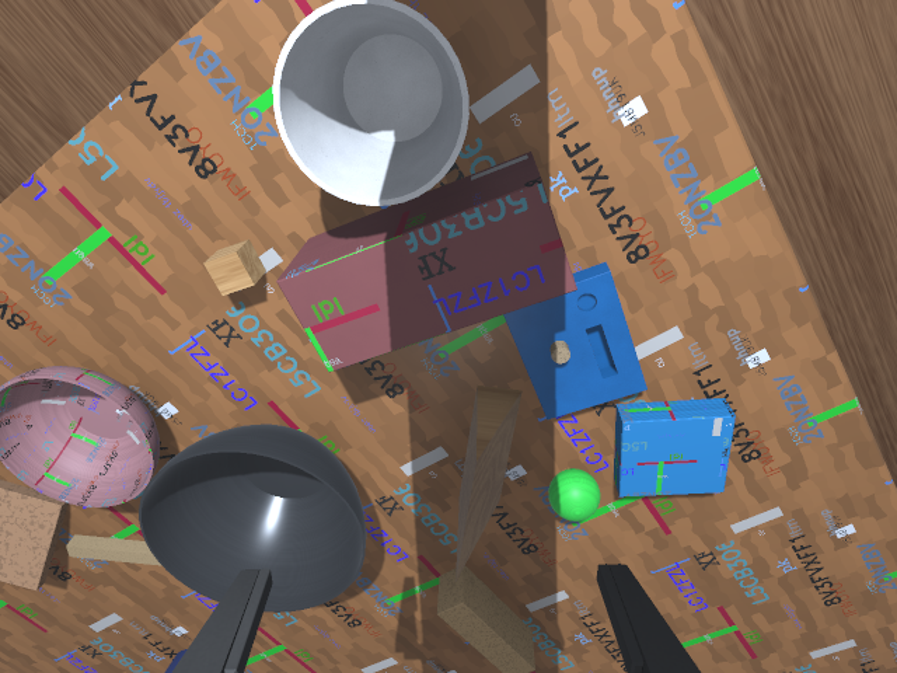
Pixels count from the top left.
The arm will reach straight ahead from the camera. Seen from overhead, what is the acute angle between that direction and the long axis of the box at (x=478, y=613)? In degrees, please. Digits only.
42

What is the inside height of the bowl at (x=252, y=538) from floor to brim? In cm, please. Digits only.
7.6

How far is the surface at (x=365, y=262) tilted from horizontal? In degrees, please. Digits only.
0

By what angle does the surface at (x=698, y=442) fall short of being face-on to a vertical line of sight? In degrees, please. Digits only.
0

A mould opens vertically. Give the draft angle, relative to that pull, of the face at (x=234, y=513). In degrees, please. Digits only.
38

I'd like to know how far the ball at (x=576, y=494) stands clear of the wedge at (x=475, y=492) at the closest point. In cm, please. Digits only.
3.7

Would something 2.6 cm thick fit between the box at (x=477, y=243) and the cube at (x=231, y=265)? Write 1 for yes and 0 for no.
1

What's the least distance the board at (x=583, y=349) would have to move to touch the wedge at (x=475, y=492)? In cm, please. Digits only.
1.1

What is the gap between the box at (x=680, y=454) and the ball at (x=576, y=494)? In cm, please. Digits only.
1.4

